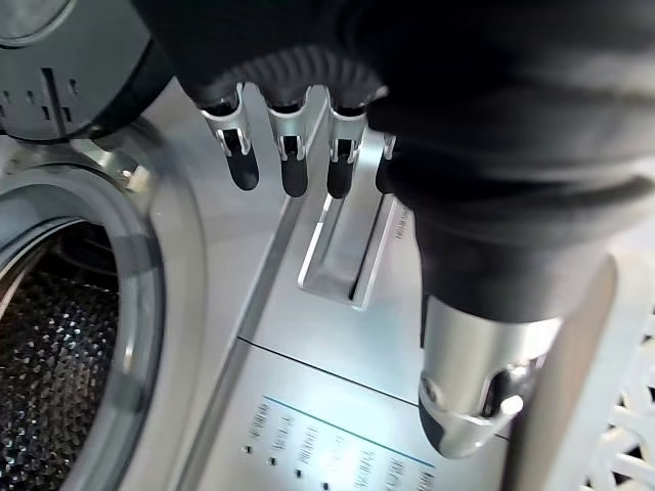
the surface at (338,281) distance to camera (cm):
20
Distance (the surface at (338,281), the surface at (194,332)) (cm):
10
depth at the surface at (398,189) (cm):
7
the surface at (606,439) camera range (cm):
14
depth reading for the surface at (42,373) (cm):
43
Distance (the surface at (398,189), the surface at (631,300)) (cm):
14
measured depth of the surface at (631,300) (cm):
14
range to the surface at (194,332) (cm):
21
